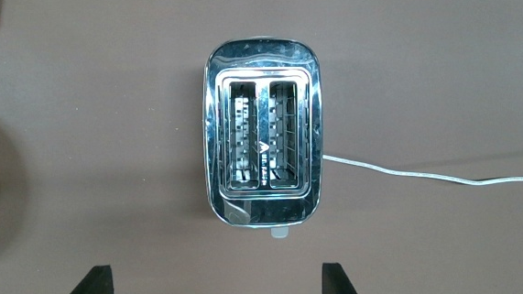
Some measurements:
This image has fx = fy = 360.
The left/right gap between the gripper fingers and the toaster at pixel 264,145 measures 4.4cm right.
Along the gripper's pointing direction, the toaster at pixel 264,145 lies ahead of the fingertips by 30.5cm.
